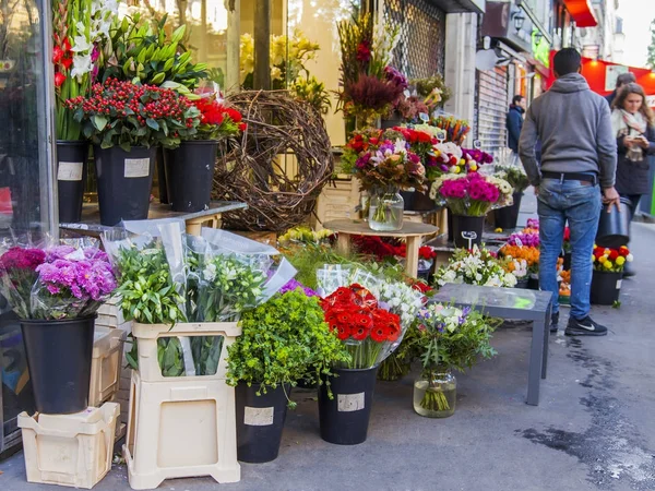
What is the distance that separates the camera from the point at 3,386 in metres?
3.58

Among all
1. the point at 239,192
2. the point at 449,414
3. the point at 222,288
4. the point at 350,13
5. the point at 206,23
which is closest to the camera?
the point at 222,288

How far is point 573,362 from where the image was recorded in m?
5.57

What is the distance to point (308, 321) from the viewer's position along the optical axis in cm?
354

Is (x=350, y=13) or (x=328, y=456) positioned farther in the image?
(x=350, y=13)

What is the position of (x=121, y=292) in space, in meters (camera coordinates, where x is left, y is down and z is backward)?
(0.82, 0.19, -3.29)

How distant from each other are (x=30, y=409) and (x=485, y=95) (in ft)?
44.6

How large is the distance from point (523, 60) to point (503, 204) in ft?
47.5

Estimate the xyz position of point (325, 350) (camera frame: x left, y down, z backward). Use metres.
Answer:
(0.01, 0.45, -3.54)

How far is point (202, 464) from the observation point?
3.56m

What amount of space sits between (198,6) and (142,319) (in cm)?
408

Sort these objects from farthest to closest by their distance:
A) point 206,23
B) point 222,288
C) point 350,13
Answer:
point 350,13 > point 206,23 > point 222,288

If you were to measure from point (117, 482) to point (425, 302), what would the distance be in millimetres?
2025

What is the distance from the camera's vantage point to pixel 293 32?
8039 millimetres

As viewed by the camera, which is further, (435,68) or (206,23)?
(435,68)

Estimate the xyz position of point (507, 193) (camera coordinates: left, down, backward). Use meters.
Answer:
(-1.58, -0.46, -7.29)

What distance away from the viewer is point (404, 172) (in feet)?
18.3

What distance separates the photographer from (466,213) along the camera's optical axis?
6.95 meters

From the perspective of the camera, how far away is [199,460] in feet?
11.7

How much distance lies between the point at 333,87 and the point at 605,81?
14.0m

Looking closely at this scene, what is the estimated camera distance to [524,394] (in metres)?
4.87

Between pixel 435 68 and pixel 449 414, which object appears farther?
pixel 435 68

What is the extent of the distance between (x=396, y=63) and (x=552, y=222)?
431cm
